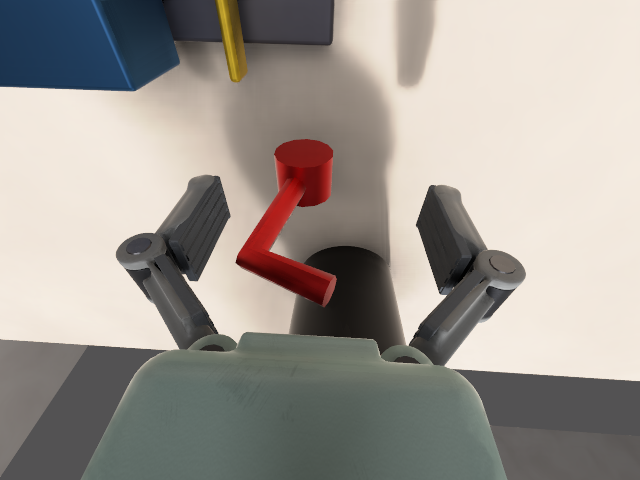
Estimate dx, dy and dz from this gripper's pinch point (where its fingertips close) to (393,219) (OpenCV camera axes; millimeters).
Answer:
(54, 4, 73)

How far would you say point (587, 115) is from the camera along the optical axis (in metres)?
0.15

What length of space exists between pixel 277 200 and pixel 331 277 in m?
0.04

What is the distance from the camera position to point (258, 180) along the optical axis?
19.0cm

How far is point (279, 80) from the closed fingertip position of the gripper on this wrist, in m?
0.07

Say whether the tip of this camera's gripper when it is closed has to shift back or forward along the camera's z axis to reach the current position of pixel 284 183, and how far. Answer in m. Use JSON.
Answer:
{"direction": "back", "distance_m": 0.021}

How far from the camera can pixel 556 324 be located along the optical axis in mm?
300

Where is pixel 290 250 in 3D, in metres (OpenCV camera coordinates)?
(-0.026, 0.009, 0.240)

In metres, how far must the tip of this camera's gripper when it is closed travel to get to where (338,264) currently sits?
0.09

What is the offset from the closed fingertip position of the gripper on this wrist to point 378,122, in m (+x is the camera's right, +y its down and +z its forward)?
(0.032, -0.048, 0.023)

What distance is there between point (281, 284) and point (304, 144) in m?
0.07

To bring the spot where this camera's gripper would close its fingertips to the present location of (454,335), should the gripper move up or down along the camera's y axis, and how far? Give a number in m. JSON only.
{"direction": "down", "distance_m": 0.048}

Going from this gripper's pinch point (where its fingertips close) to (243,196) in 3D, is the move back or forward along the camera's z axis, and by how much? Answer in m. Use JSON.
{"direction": "forward", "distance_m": 0.066}

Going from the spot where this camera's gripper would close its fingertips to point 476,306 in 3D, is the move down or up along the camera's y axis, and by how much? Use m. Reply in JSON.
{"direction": "down", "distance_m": 0.041}

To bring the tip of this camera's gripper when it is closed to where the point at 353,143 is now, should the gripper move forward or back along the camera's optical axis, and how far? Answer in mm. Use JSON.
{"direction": "forward", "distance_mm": 32}

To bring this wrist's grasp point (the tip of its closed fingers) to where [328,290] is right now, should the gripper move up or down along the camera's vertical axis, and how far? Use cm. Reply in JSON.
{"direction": "down", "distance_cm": 3.4}

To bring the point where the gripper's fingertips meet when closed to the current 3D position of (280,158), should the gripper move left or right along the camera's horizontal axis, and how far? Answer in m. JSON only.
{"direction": "left", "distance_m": 0.018}

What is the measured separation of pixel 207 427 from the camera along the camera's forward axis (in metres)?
0.05

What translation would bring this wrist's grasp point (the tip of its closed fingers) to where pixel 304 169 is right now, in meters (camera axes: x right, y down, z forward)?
(-0.008, -0.009, -0.024)
